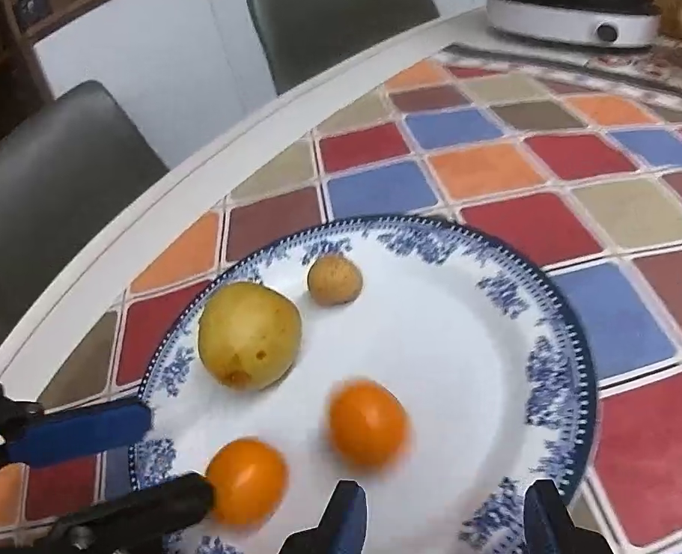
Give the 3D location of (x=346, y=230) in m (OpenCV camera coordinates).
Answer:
(0.003, -0.027, 0.269)

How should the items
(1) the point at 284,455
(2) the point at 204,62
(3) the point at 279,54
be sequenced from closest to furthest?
(1) the point at 284,455 → (3) the point at 279,54 → (2) the point at 204,62

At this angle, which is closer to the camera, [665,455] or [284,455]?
[665,455]

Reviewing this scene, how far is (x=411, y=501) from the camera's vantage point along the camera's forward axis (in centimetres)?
15.6

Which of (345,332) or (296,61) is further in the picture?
(296,61)

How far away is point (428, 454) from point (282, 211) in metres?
0.211

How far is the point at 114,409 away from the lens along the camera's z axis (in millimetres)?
151

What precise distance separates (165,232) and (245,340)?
8.07 inches

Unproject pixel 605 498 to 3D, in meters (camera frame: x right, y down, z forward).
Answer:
(0.097, 0.081, 0.137)

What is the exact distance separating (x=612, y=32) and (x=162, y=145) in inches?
33.16

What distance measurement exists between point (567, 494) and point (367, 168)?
0.270m

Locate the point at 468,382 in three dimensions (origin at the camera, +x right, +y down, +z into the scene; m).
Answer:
(0.054, 0.044, 0.186)

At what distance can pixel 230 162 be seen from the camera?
41.6cm

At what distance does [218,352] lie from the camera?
0.628 ft

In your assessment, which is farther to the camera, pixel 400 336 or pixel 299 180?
pixel 299 180

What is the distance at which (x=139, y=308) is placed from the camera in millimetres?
294

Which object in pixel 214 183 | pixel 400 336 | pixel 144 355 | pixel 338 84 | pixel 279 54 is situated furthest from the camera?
pixel 279 54

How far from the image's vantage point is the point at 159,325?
277 millimetres

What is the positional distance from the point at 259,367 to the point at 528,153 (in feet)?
0.815

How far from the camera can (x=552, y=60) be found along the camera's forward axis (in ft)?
1.534

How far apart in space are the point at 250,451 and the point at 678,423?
17.6cm

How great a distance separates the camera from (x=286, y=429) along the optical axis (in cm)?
19.4

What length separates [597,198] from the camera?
10.33 inches
